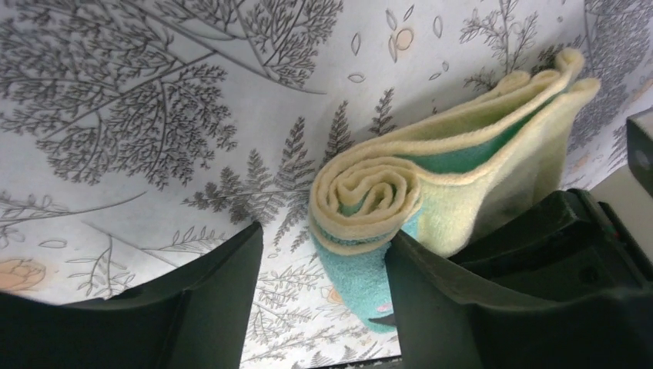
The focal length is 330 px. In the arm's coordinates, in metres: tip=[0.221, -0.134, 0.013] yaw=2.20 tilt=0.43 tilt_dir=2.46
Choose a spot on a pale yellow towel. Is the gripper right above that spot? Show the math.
Pale yellow towel: at (370, 193)
Going straight down, the gripper lands at: (322, 231)
Gap right in the picture ≈ 0.016 m
Gap up in the picture ≈ 0.027 m
Picture right, in the arm's axes = (cos(yaw), sin(yaw)) = (cos(2.20), sin(2.20)) = (-0.589, 0.808)
Picture up, in the arm's axes = (-sin(yaw), cos(yaw)) = (-0.808, -0.589)
Move = gap right × picture right + gap up × picture up = 0.016 × (-0.589, 0.808) + 0.027 × (-0.808, -0.589) = (-0.031, -0.003) m
Goal = tip + move = (0.221, -0.134) + (-0.031, -0.003) = (0.190, -0.137) m
Distance to move = √((-0.031)² + (-0.003)²) = 0.031 m
Lined up (within 0.02 m)? 0.031 ≥ 0.02, so no
